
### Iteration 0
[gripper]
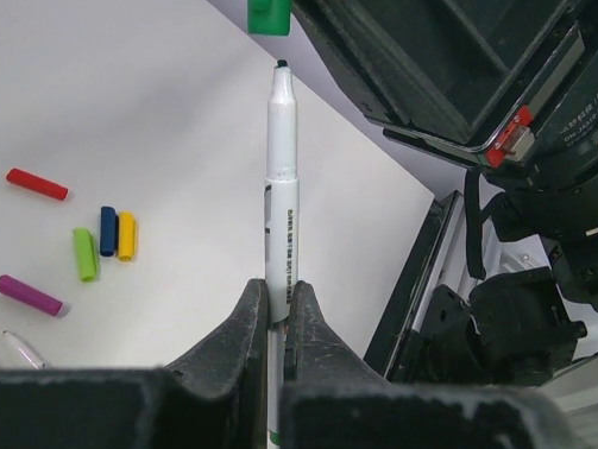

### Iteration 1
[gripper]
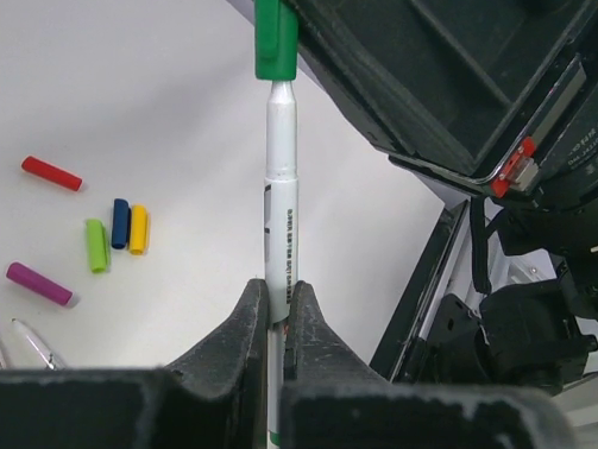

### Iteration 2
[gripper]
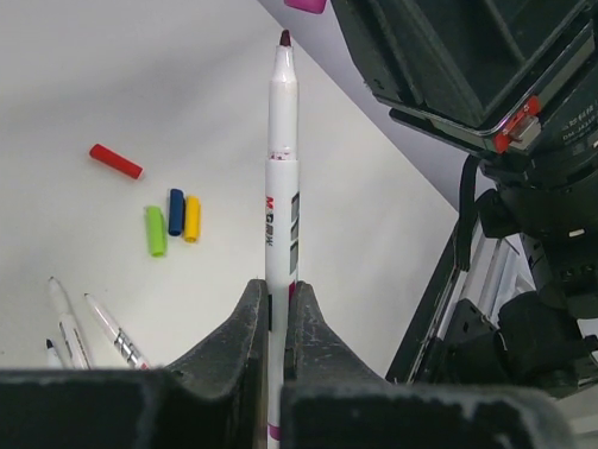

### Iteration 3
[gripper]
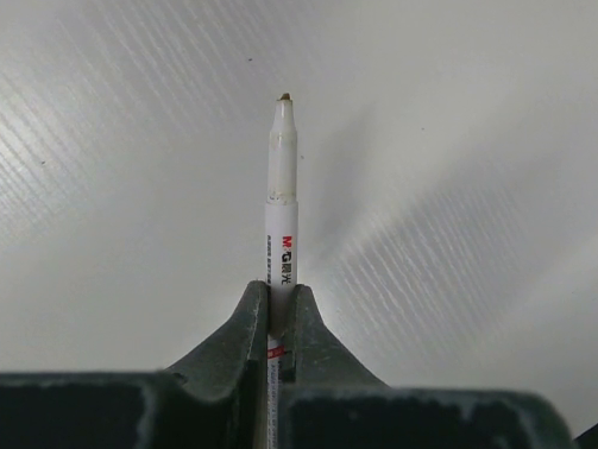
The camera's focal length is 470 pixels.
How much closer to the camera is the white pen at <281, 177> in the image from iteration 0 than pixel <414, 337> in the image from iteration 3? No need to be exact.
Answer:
8 cm
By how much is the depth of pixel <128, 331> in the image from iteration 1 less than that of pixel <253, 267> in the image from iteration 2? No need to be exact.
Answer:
8 cm
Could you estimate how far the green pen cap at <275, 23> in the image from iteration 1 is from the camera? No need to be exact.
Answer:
about 11 cm
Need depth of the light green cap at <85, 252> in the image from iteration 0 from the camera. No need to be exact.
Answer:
about 35 cm
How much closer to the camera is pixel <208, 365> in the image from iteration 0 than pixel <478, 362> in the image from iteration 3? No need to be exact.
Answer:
13 cm
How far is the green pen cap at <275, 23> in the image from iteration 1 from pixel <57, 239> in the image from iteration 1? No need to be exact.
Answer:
about 29 cm
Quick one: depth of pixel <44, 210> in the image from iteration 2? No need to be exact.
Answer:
about 34 cm
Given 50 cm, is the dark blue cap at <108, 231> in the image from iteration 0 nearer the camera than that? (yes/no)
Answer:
yes
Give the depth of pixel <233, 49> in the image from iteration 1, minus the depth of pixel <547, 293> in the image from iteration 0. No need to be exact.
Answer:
22 cm
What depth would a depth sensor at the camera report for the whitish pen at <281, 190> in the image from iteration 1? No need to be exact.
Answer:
about 13 cm
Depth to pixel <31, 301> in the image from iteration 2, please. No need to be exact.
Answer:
about 30 cm
